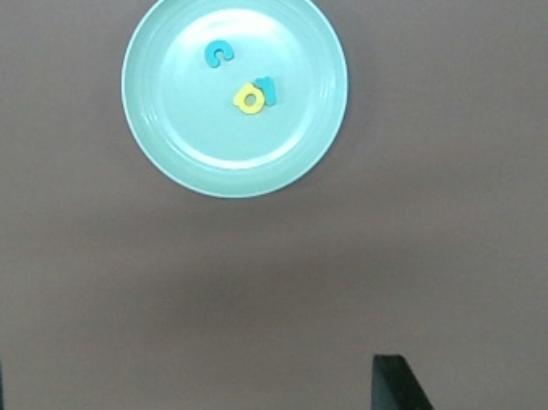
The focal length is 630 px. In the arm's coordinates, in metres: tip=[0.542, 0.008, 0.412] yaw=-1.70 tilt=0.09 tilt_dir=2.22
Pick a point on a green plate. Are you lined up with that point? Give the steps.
Green plate: at (232, 64)
Going straight down, the gripper lands at: (246, 132)
Error right in the image ~ -0.012 m
Error up in the image ~ 0.062 m
Image right, in the arm's axes = (cos(yaw), sin(yaw)) = (cos(-1.70), sin(-1.70)) = (-0.129, -0.992)
Image up, in the arm's axes = (-sin(yaw), cos(yaw)) = (0.992, -0.129)
Move = error right * image right + error up * image up = -0.012 * (-0.129, -0.992) + 0.062 * (0.992, -0.129) = (0.063, 0.004) m
Goal = tip + move = (0.542, 0.008) + (0.063, 0.004) = (0.605, 0.012) m
Distance to move = sqrt(0.063**2 + 0.004**2) = 0.063 m
Lined up (within 0.02 m)? 0.063 >= 0.02, so no
